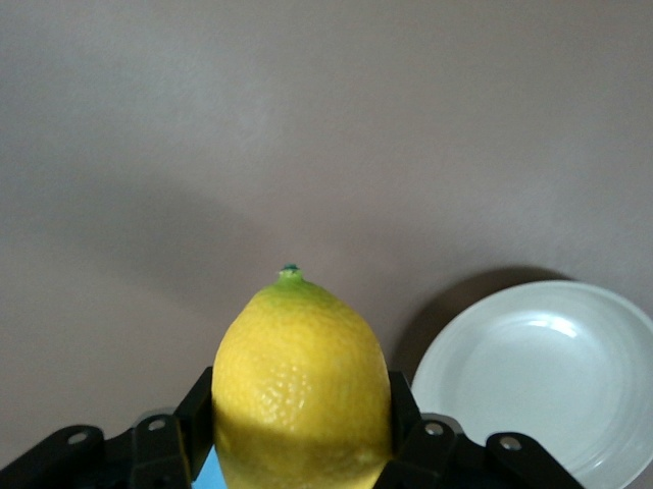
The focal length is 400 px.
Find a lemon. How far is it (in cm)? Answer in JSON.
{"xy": [300, 389], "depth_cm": 12.2}
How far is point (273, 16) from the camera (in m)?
0.265
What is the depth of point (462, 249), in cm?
29.6
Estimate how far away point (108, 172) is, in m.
0.285
